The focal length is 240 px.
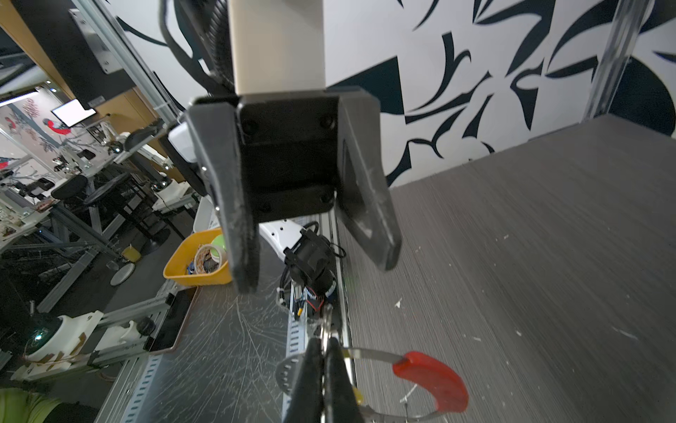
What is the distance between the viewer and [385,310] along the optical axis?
453 millimetres

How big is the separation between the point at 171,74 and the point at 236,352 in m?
0.604

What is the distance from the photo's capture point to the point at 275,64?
0.124 metres

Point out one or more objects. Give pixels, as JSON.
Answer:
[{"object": "keyring", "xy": [435, 377]}]

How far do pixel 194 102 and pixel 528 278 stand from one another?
1.724 feet

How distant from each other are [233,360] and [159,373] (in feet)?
0.646

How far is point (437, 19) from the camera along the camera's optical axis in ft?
1.667

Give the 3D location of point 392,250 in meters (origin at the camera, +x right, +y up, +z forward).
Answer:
(0.024, -0.012, 0.080)

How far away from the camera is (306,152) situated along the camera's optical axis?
135mm

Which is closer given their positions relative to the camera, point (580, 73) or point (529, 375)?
point (529, 375)

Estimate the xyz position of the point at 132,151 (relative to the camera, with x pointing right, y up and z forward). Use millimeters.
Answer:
(-530, 162, 662)

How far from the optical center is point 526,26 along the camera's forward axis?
523mm

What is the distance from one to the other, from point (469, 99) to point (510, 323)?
0.508m

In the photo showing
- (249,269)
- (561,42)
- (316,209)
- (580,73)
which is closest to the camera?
(249,269)

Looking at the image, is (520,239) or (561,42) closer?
(520,239)

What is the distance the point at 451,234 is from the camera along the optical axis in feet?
1.681

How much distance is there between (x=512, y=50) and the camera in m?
0.550

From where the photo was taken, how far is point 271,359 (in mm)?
465
